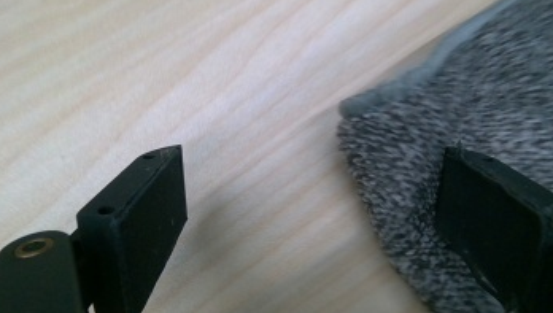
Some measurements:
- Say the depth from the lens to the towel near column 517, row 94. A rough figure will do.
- Around 103 millimeters.
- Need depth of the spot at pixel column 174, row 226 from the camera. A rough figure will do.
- Roughly 87 millimeters from the viewpoint.
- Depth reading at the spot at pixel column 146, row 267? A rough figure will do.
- It's 73 millimeters away.
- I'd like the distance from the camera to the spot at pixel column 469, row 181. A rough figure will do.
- 79 millimeters.
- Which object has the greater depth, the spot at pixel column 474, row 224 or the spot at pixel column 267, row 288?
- The spot at pixel column 267, row 288, by depth.
